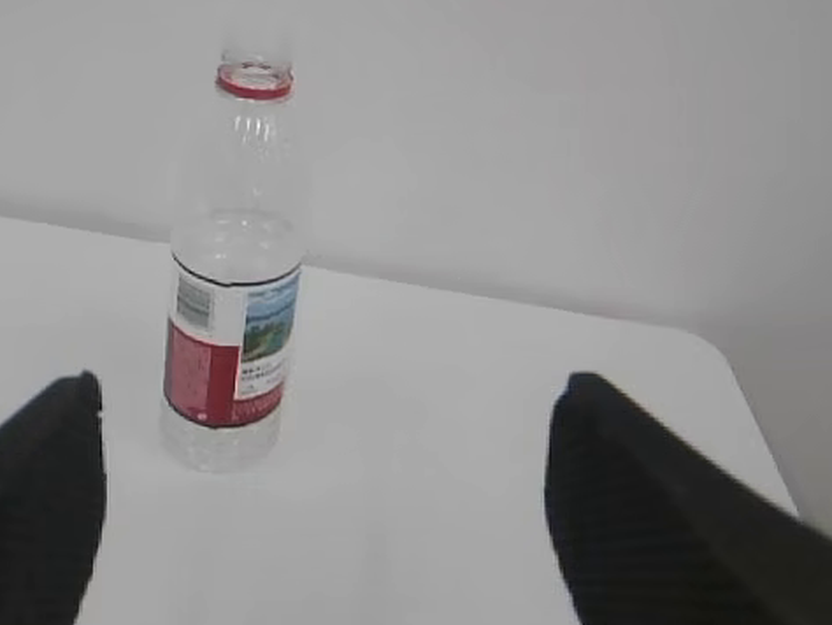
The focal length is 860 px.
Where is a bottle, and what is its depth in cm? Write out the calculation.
Position in the image: (243, 188)
Opposite edges: (172, 255), (298, 268)
Apparent size = sqrt((298 - 172)^2 + (268 - 255)^2) = 127 px
Physical size ≈ 5.7 cm
Depth = focal length * physical size / apparent size = 860 * 5.7 / 127 = 38.6 cm
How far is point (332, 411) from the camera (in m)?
0.49
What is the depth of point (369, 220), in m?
0.61
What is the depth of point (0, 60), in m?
0.58
